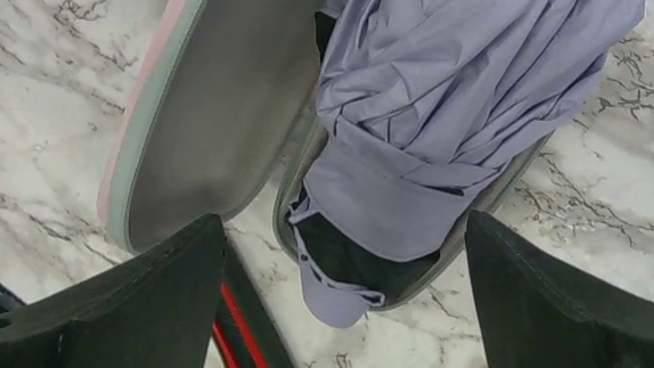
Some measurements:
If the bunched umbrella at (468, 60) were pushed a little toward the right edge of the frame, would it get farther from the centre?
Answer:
yes
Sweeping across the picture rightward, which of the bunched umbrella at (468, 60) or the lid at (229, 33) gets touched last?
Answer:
the bunched umbrella
